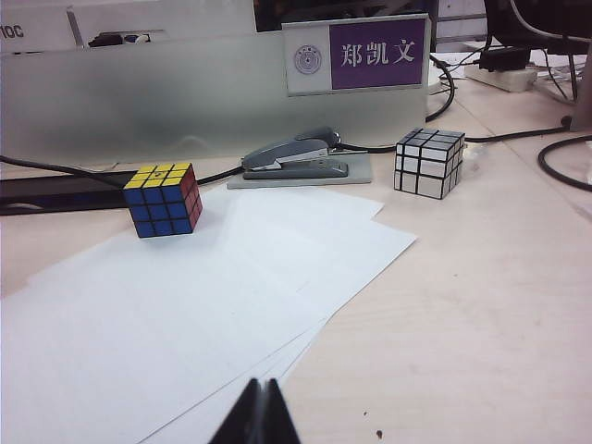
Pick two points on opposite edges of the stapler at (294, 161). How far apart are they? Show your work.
True size ≈ 5.0 cm
Edge pixels: (293, 137), (295, 178)
Apparent size = √((295 - 293)² + (178 - 137)²) = 41 px
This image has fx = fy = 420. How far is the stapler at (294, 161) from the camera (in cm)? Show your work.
Distance from the camera = focal length × true size / apparent size = 420 × 5.0 / 41 = 51.2 cm
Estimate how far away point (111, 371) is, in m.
0.29
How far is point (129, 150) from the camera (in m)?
0.64
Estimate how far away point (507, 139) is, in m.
0.59
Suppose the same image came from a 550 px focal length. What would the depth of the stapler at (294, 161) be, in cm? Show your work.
Distance from the camera = focal length × true size / apparent size = 550 × 5.0 / 41 = 67.1 cm
